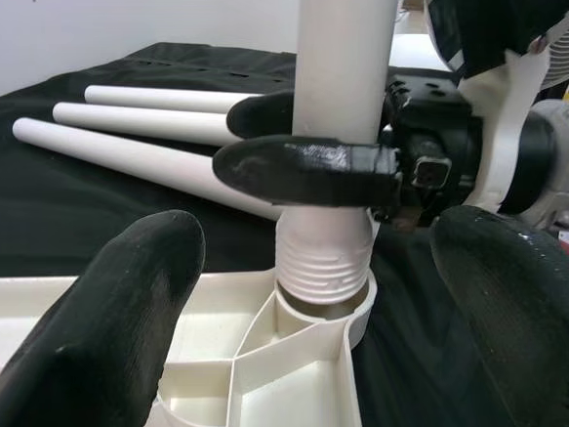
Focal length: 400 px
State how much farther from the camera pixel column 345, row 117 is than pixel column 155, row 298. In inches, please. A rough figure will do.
I'd say 3 inches.

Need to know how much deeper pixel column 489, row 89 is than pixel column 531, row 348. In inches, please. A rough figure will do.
3 inches more distance.

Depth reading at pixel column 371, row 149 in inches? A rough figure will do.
Maybe 5 inches.

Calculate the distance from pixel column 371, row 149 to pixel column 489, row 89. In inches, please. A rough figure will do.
They're about 2 inches apart.

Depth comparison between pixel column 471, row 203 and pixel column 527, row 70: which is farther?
It's pixel column 471, row 203.

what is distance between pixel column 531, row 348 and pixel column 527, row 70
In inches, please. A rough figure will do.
roughly 4 inches

